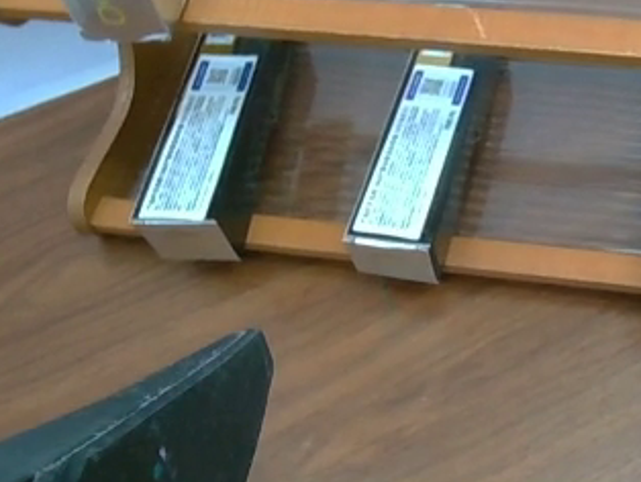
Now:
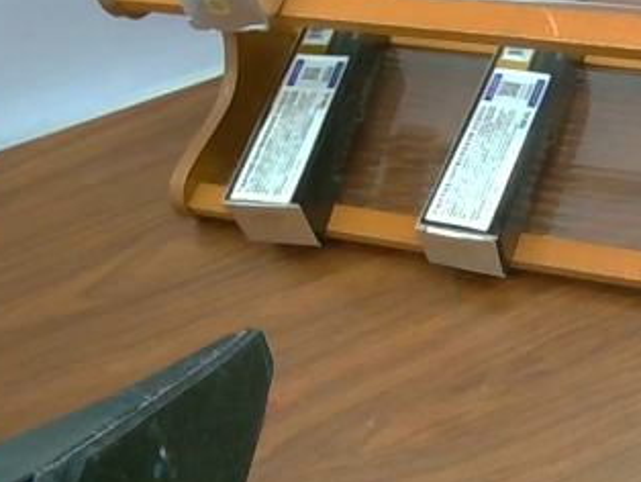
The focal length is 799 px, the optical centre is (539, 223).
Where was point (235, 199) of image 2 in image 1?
[144, 217]
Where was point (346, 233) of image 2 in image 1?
[266, 245]
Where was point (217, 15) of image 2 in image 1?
[111, 25]
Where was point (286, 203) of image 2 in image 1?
[201, 219]
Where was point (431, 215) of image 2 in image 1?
[359, 225]
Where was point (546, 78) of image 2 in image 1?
[469, 74]
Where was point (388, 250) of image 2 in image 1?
[313, 260]
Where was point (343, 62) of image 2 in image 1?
[252, 62]
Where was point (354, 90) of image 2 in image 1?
[265, 92]
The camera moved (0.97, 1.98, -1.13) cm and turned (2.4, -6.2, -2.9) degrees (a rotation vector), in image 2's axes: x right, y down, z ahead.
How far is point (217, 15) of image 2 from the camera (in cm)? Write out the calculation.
Match in image 1: (111, 25)
Lens distortion: small
With the camera's turn undone = (111, 25) rotated by (-2.4, 6.2, 2.9) degrees = (229, 51)
Disparity in y = 51 - 15 = 36 px
Pixels from centre = 51 - 223 = -172 px
Depth = (focal length × move down - pixels from centre × move ahead) / disparity = (799 × 1.98 - (-172) × (-1.13)) / 36 = (1582.02 - 194.36) / 36 = 1387.66 / 36 = 38.5 cm
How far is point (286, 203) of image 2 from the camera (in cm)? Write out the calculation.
Match in image 1: (201, 219)
Lens distortion: small
With the camera's turn undone = (201, 219) rotated by (-2.4, 6.2, 2.9) degrees = (299, 238)
Disparity in y = 238 - 203 = 35 px
Pixels from centre = 238 - 223 = 15 px
Depth = (focal length × move down - pixels from centre × move ahead) / disparity = (799 × 1.98 - 15 × (-1.13)) / 35 = (1582.02 - (-16.95)) / 35 = 1598.97 / 35 = 45.7 cm
